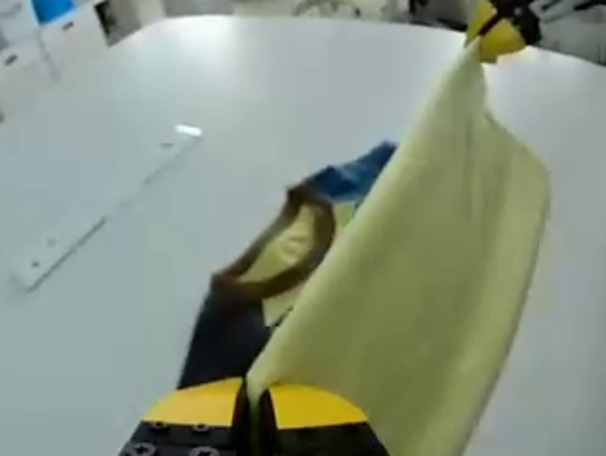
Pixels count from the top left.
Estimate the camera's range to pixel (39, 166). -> Close to 53.8cm.
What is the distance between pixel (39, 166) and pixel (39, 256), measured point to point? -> Around 22.9cm.
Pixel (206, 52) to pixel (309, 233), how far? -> It comes to 55.3cm.
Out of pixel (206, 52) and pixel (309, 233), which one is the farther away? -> Pixel (206, 52) is further away.
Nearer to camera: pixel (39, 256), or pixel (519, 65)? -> Pixel (39, 256), by the look of it.
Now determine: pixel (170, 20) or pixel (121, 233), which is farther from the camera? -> Looks like pixel (170, 20).
